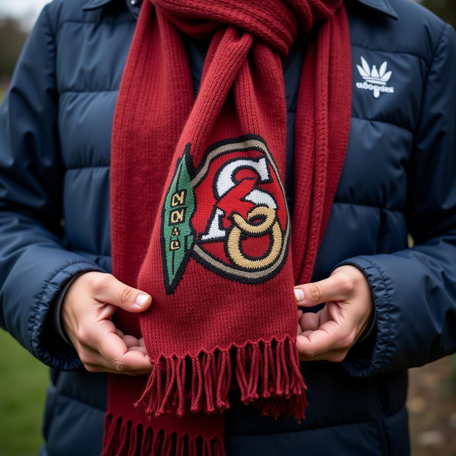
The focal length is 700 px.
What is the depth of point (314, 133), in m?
0.863
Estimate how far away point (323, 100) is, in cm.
86.2
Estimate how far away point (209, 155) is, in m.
0.819
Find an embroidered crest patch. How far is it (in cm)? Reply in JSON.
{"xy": [225, 214], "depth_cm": 79.3}
